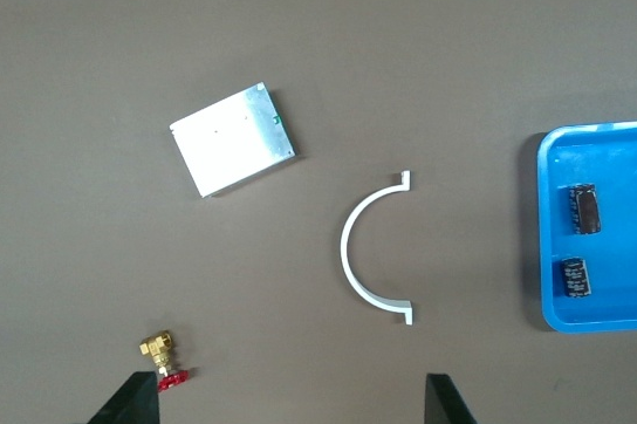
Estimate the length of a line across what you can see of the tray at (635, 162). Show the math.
True size ≈ 26.1 cm
Edges: (613, 123), (619, 330)
Size in pixels = √((619 − 613)² + (330 − 123)²) = 207 px
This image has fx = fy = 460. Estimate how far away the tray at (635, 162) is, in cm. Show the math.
Depth = focal length × true size / size in pixels = 460 × 26.1 / 207 = 58.0 cm
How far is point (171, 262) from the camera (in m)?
0.619
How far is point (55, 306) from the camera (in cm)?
62.9
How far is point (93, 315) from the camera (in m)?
0.629
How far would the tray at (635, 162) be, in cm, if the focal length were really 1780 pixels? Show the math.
Depth = focal length × true size / size in pixels = 1780 × 26.1 / 207 = 224.4 cm
